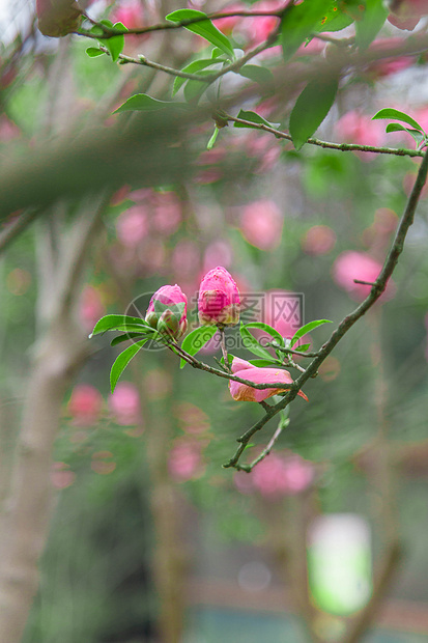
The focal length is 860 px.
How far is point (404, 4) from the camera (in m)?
0.598
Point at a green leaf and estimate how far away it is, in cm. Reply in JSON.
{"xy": [311, 109], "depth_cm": 63.7}
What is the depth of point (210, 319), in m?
0.694
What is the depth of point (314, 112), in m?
0.637
